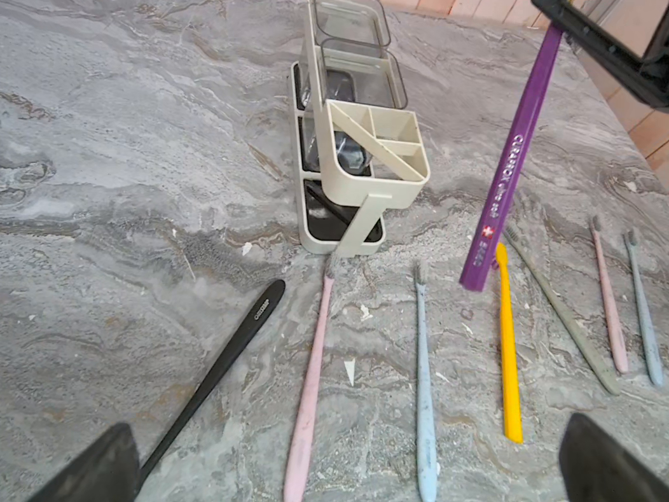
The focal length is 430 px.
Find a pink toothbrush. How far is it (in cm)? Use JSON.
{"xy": [595, 227], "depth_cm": 52.6}
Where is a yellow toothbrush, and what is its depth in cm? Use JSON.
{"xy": [510, 413], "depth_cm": 36.2}
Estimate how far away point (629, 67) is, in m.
0.191
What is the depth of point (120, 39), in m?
0.461
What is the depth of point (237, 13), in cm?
54.1
